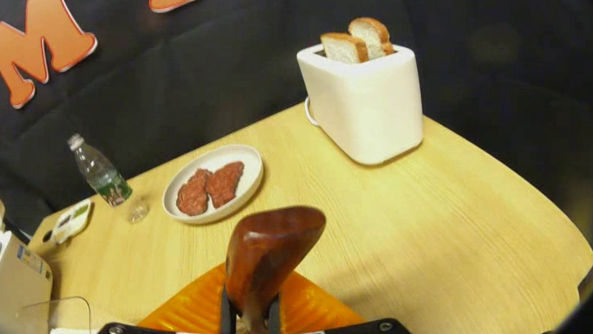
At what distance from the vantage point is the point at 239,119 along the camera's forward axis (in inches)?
26.79

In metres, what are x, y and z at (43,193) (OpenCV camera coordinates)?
(-0.884, 0.134, 0.587)

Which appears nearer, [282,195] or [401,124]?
[401,124]

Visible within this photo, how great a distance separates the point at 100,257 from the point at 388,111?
576 mm

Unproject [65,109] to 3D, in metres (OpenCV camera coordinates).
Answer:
(-0.624, -0.173, 0.481)

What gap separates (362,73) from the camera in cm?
27.2

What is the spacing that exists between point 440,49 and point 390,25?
16.8 centimetres

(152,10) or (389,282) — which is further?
(152,10)

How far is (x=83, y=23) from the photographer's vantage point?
14.75 inches

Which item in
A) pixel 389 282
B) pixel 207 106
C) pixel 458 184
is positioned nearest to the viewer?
pixel 389 282

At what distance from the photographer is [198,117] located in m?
0.641

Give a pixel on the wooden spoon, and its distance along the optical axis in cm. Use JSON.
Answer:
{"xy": [265, 255], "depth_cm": 7.7}

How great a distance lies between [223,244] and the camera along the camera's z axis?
0.344 meters

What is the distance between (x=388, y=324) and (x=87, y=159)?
50.3 centimetres

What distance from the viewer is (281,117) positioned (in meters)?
0.626

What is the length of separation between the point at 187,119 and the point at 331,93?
1.466 feet

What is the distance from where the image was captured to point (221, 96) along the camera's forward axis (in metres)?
0.626

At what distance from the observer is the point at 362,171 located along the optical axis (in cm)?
37.8
